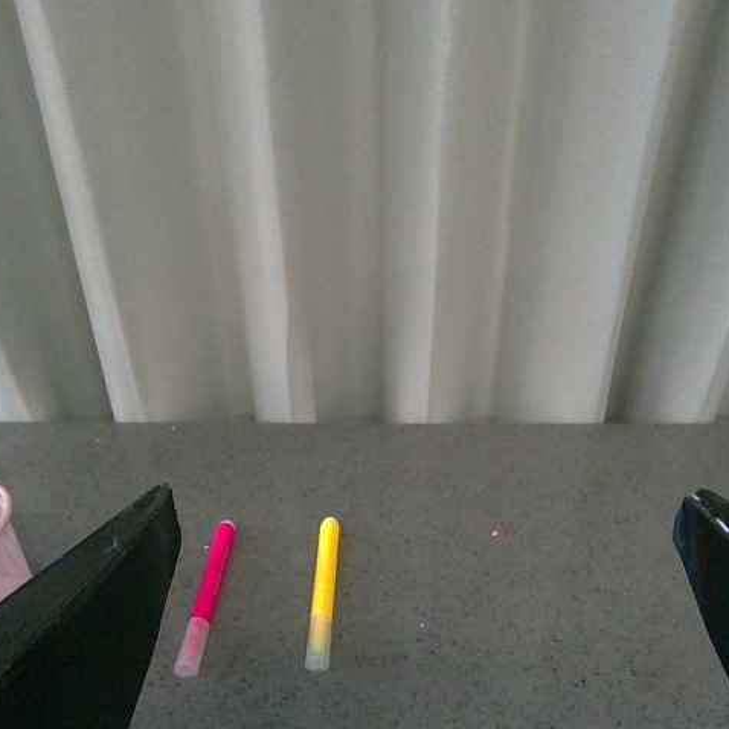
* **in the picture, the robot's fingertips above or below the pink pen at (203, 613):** Above.
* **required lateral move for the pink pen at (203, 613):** Left.
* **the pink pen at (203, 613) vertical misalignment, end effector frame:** Down by 290mm.
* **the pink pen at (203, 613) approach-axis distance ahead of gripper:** 205mm.
